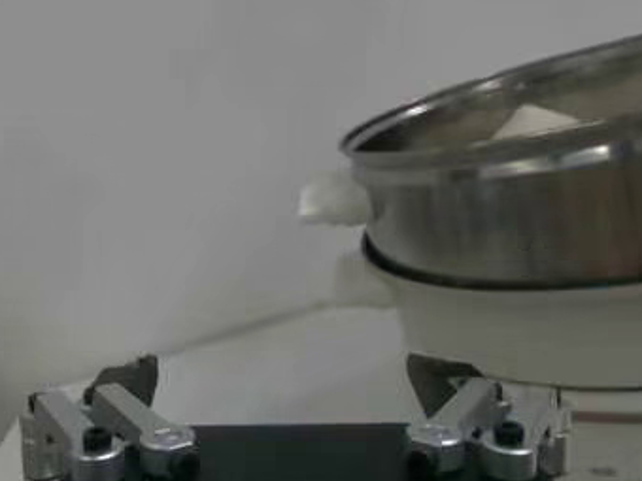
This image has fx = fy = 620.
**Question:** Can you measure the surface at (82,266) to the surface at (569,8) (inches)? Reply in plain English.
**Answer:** Straight-line distance, the surface at (82,266) to the surface at (569,8): 23.8 inches.

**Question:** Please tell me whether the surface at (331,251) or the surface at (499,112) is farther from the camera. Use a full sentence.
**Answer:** For the surface at (331,251) versus the surface at (499,112), the deeper object is the surface at (331,251).

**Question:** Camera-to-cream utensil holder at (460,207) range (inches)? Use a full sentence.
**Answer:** I don't see a cream utensil holder.

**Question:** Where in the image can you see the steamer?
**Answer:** (625,206)

